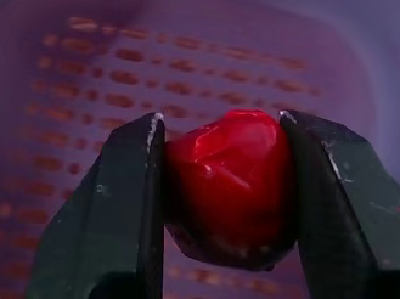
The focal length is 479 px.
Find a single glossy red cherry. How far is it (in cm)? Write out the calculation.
Position in the image: (228, 183)
Edge pixels: (230, 110), (230, 267)
Apparent size = 267 - 110 = 157 px
Real size ≈ 2.7 cm
Distance from the camera = focal length * real size / apparent size = 479 * 2.7 / 157 = 8.2 cm
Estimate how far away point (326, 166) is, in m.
0.07
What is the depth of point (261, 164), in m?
0.08
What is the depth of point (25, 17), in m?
0.16
